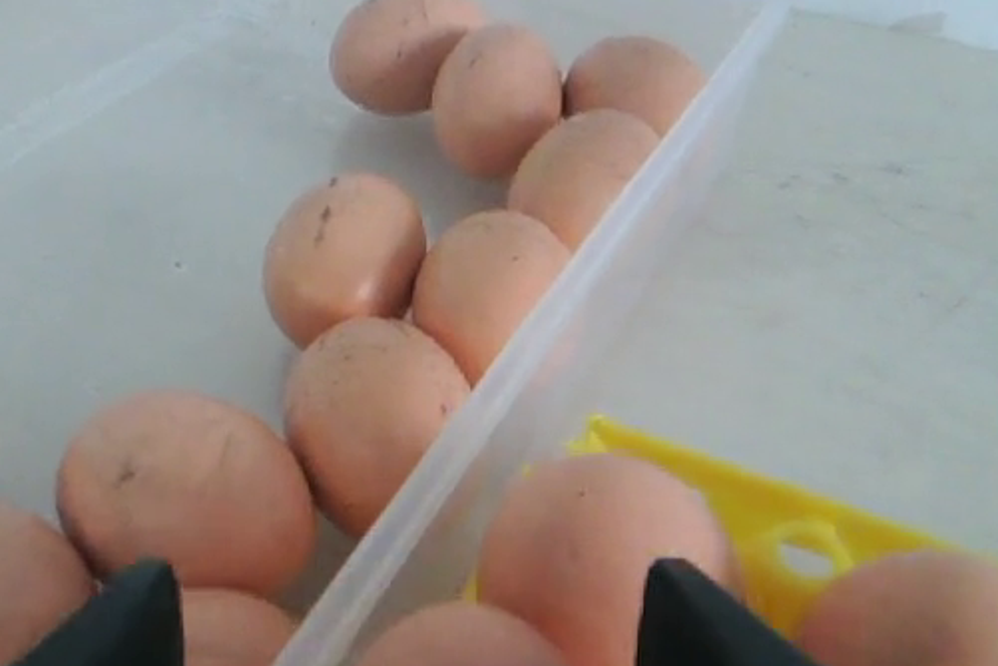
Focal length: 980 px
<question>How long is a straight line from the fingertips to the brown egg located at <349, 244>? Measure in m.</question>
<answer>0.140 metres in a straight line.</answer>
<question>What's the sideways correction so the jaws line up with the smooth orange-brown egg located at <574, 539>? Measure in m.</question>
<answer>Maybe 0.024 metres right.</answer>
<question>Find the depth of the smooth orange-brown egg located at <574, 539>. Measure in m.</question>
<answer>The camera is 0.149 metres from the smooth orange-brown egg located at <574, 539>.</answer>
